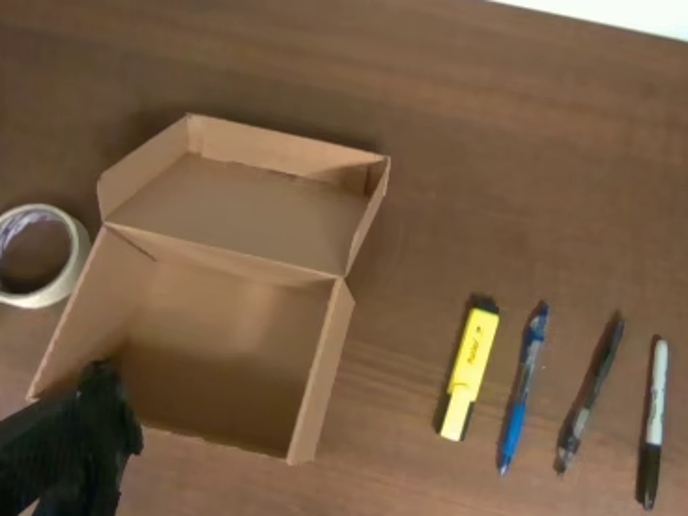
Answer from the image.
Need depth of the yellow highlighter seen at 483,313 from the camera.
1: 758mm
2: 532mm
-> 2
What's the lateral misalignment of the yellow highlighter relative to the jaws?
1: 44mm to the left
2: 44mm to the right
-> 2
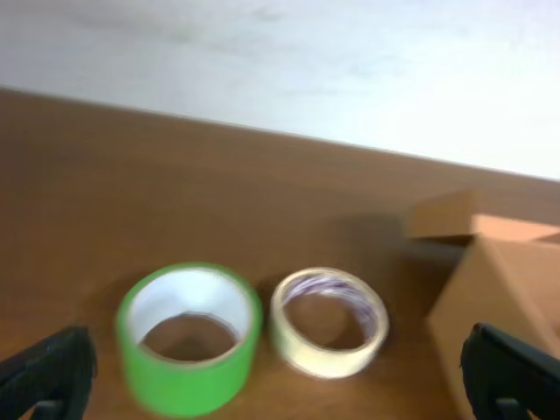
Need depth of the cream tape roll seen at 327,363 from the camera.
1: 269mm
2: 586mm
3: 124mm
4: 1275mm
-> 1
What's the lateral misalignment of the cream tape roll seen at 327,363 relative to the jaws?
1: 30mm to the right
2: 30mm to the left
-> 1
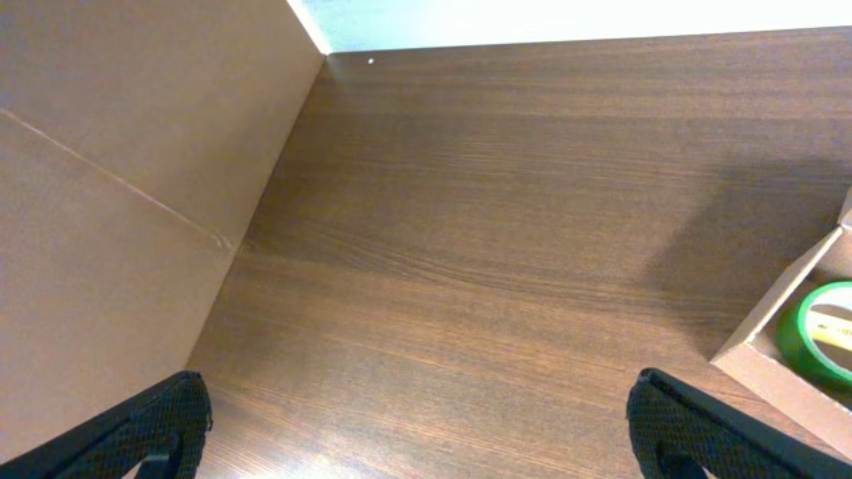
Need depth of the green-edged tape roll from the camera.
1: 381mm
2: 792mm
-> 1
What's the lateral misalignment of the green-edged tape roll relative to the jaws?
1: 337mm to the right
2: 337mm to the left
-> 1
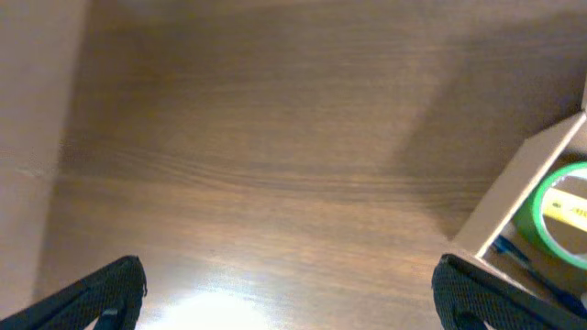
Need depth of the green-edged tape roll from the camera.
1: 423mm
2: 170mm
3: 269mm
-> 3
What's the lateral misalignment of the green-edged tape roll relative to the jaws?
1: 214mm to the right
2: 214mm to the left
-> 1
